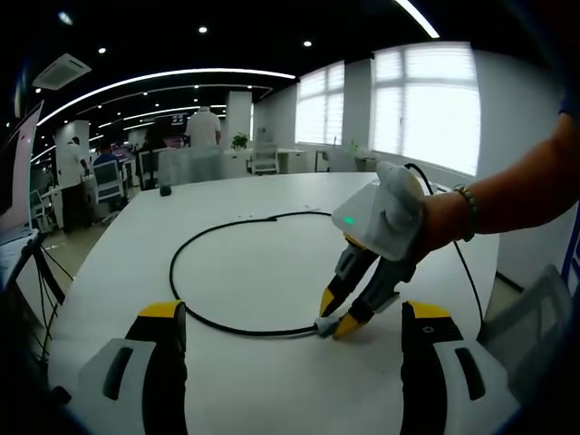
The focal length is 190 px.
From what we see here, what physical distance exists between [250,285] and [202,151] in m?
1.081

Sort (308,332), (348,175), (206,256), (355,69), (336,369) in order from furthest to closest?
(355,69)
(348,175)
(206,256)
(308,332)
(336,369)

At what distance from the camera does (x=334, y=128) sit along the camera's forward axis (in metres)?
3.697

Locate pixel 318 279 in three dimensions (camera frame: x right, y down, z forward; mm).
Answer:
(47, 107, 324)

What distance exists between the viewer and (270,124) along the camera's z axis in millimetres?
6030

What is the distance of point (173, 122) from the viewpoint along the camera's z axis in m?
2.597

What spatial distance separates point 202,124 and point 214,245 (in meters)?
2.501

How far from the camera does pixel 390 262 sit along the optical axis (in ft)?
0.556

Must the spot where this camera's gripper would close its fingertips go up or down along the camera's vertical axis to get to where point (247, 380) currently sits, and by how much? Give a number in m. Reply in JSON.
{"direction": "down", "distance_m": 0.119}

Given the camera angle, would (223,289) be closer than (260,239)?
Yes

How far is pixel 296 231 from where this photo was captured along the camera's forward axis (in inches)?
19.40

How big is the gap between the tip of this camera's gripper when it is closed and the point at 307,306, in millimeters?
167

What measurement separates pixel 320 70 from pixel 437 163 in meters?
3.689

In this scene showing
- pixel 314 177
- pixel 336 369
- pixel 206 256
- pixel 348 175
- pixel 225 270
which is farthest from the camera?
pixel 348 175

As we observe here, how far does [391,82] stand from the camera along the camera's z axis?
7.318 feet

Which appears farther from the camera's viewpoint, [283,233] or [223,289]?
[283,233]

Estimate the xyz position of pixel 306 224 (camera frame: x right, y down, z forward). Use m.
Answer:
(0.041, 0.015, 0.537)

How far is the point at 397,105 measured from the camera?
227.2 cm

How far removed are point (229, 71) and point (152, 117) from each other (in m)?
3.352

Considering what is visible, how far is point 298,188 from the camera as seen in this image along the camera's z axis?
0.890 m

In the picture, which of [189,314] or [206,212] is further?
[206,212]

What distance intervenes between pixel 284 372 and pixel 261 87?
21.404 ft

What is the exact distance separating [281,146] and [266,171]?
260.3 centimetres

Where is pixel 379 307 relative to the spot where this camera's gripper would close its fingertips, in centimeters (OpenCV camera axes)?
(8.9, 3.6, 5.8)

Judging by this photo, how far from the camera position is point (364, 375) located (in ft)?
0.505

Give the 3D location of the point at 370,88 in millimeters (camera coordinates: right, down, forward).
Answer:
(1378, -2301, 2605)

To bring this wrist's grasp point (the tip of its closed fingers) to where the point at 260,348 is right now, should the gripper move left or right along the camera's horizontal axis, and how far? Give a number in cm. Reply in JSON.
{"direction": "left", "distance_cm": 4.2}
